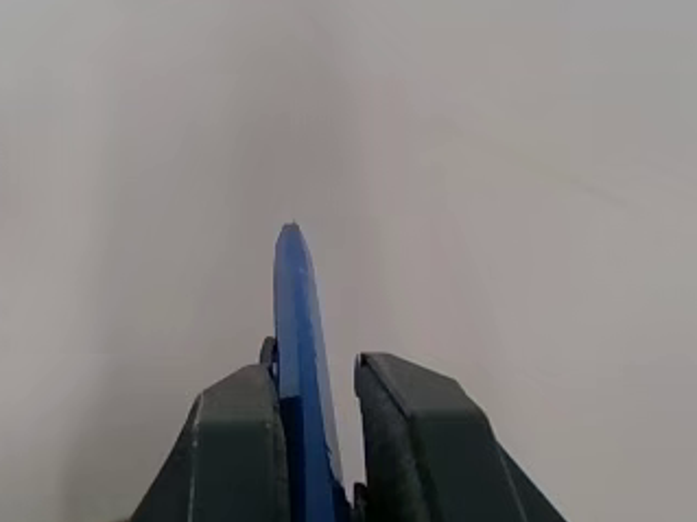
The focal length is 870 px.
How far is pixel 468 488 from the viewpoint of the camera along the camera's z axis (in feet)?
0.22

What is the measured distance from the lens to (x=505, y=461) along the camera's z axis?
0.235ft

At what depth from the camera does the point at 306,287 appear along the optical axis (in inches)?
4.43

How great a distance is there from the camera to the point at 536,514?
6.8 centimetres

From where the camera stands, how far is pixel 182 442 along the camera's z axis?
0.07 metres

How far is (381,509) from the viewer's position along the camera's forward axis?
75mm

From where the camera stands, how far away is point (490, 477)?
70 millimetres

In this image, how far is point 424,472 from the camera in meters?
0.07
